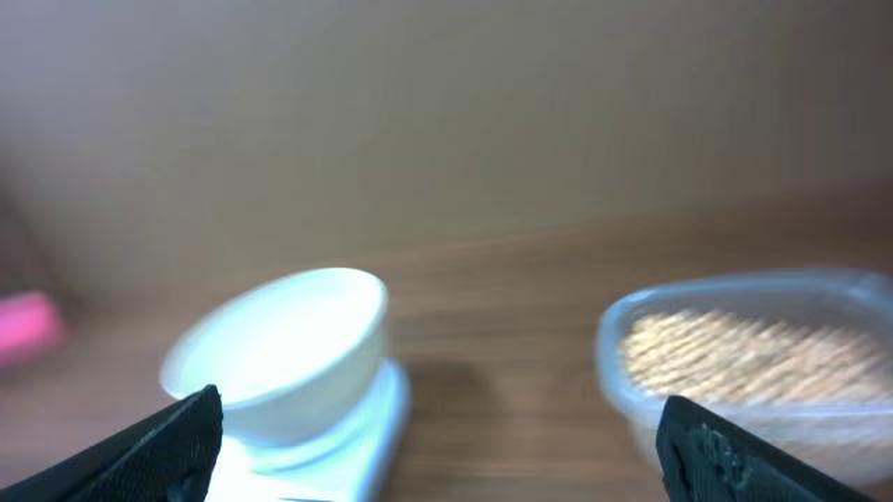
Measured along the approach axis, the fingertips are short of the scale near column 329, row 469 by 14.7 cm.
Measured sideways from the fingers, the position of the bowl near column 286, row 347 is 14.6 cm to the left.
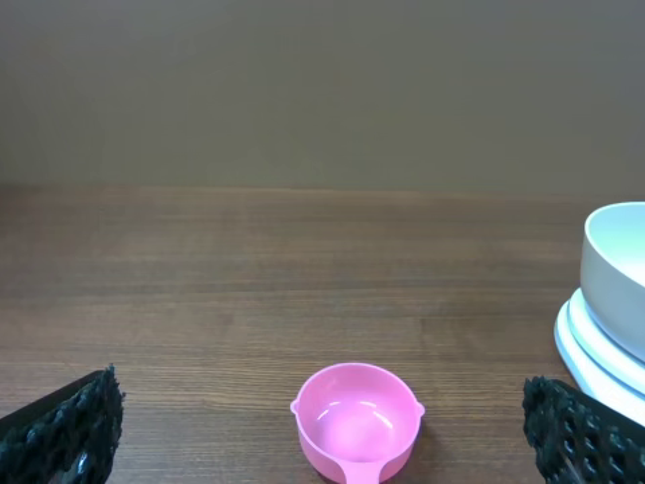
Measured along the approach axis, the fingertips are short of the pink scoop by 14.1 cm.
Measured sideways from the fingers, the position of the pink scoop is 1.7 cm to the right.
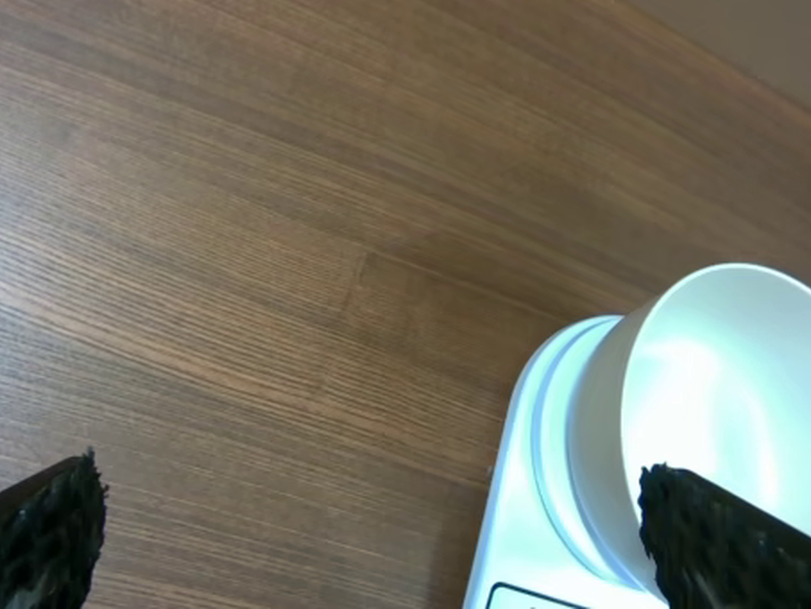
Measured along the approach axis, the fingertips are short of the scale near column 541, row 566 by 12.4 cm.
Measured sideways from the fingers, the position of the scale near column 541, row 566 is 7.7 cm to the right.
